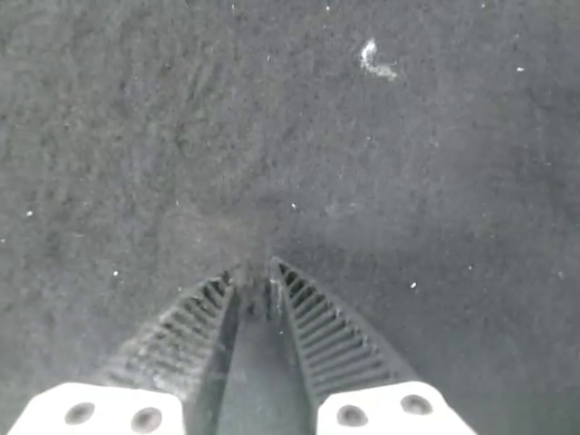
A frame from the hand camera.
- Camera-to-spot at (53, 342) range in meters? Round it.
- 0.14 metres
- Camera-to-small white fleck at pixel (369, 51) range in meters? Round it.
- 0.14 metres
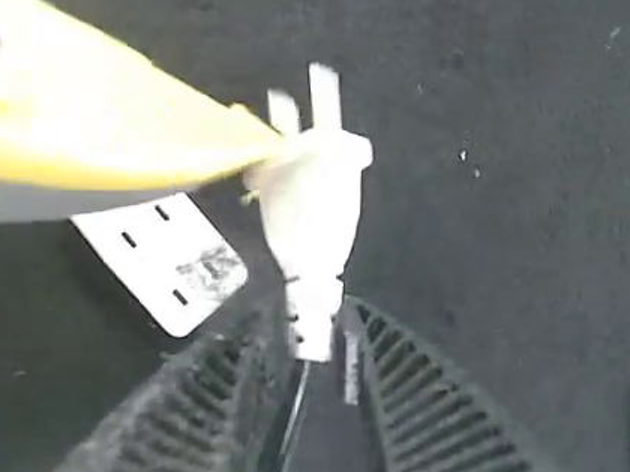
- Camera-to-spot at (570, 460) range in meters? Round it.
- 0.26 metres
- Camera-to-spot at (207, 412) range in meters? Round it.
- 0.09 metres
